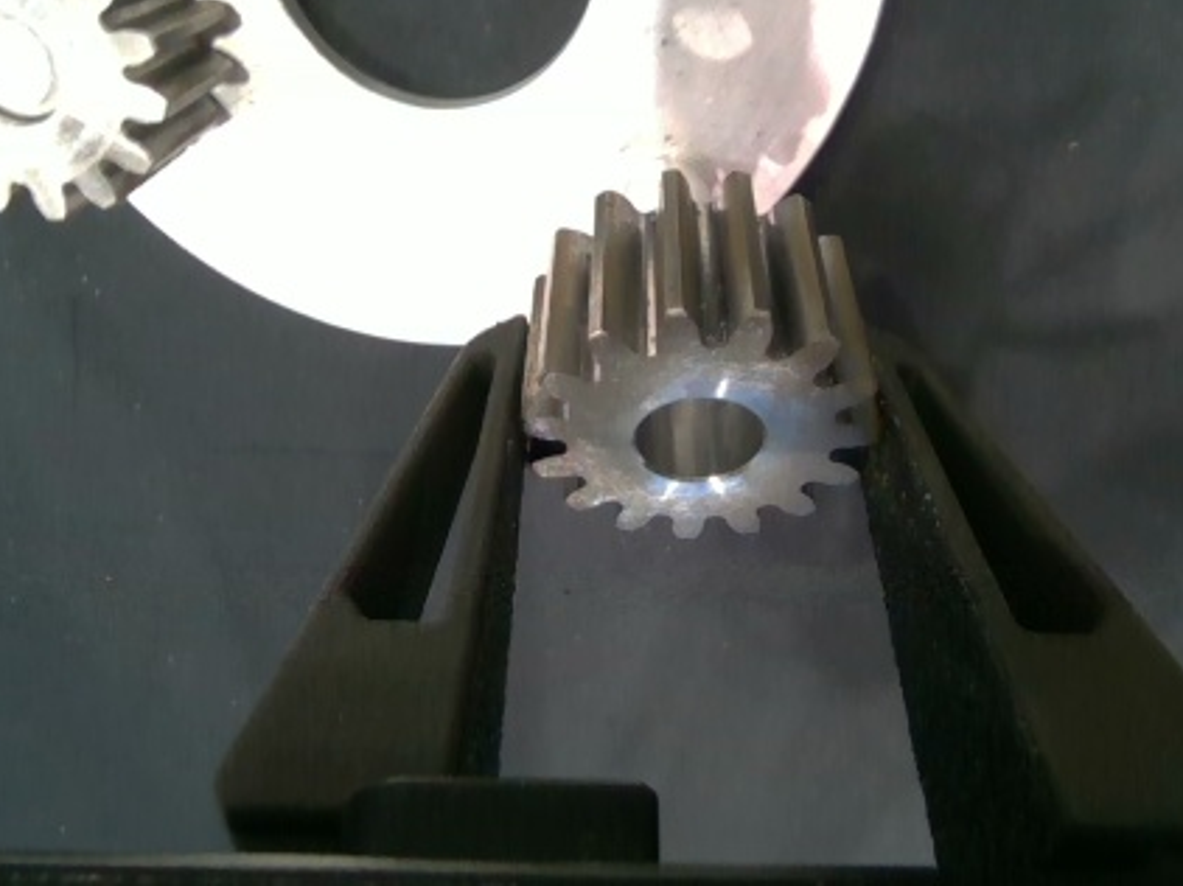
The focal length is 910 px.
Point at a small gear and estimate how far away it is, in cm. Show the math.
Pixel: (702, 363)
Edges: (528, 354), (867, 354)
Apparent size = 867 − 528 = 339 px
True size ≈ 3.8 cm
Depth = focal length × true size ÷ apparent size = 910 × 3.8 ÷ 339 = 10.2 cm
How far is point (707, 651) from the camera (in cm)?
22.2
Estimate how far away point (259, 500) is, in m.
0.20
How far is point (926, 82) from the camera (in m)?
0.15
